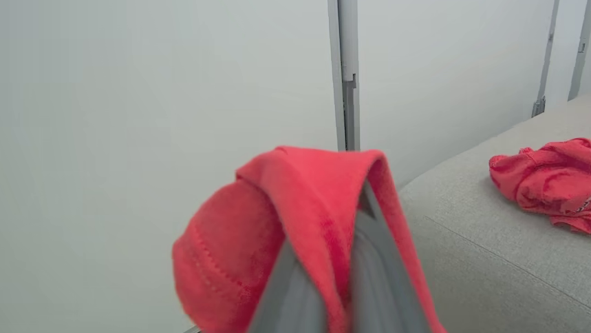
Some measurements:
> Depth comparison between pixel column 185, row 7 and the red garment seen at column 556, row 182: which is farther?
pixel column 185, row 7
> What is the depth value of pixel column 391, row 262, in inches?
2.6
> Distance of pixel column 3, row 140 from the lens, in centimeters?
48.5
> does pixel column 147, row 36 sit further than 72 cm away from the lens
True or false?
False.
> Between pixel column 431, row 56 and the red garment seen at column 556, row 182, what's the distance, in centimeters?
58.1
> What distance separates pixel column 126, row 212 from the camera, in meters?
0.600
